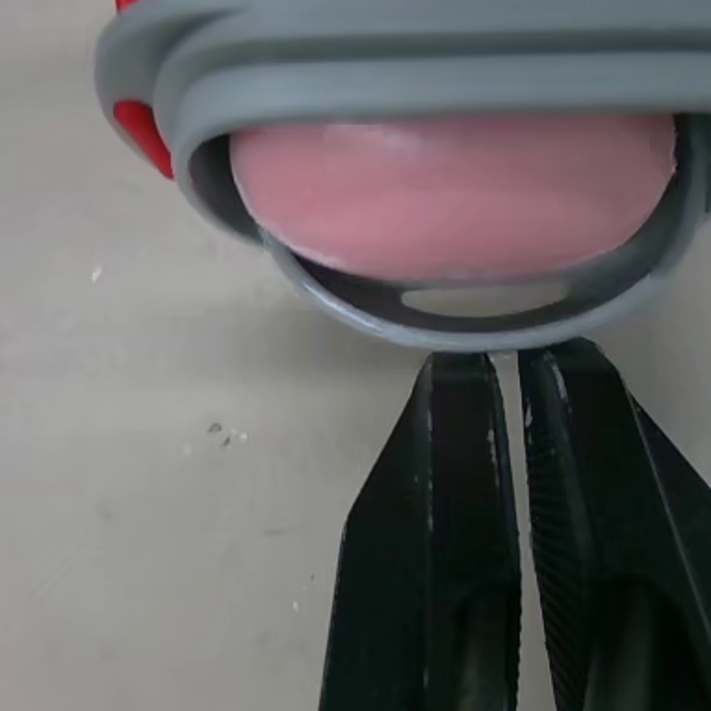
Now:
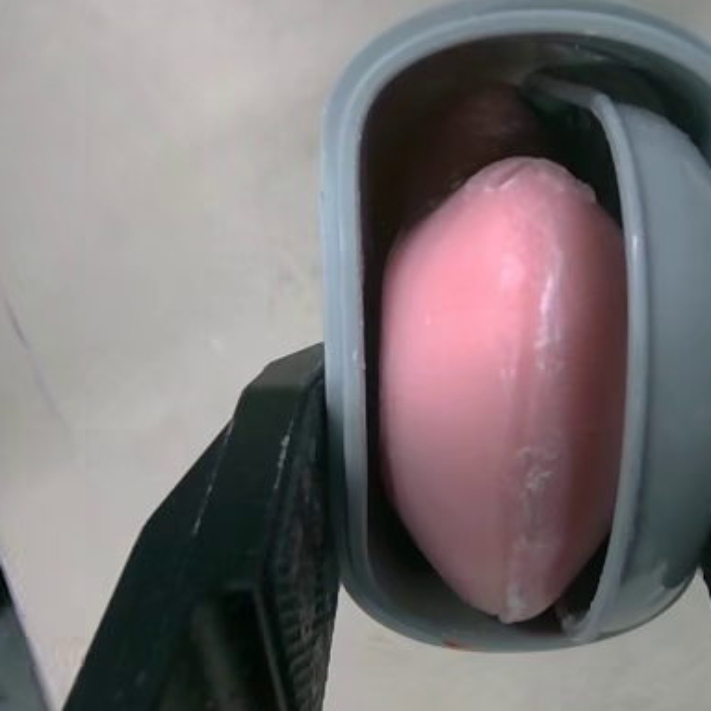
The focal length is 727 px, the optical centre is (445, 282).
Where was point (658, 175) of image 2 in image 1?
moved
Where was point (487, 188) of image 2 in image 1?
moved
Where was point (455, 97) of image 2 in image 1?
moved
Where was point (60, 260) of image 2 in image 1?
out of view
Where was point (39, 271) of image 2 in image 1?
out of view
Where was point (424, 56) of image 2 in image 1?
moved
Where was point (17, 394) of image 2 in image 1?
out of view
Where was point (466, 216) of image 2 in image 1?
moved
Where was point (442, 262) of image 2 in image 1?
moved
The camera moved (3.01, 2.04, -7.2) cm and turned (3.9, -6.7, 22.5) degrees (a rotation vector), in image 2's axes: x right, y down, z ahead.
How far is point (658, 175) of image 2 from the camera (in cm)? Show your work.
In image 1: it moved, so can't triangulate
Estimated depth ≈ 6.3 cm
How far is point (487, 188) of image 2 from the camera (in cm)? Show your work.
In image 1: it moved, so can't triangulate
Estimated depth ≈ 6.7 cm
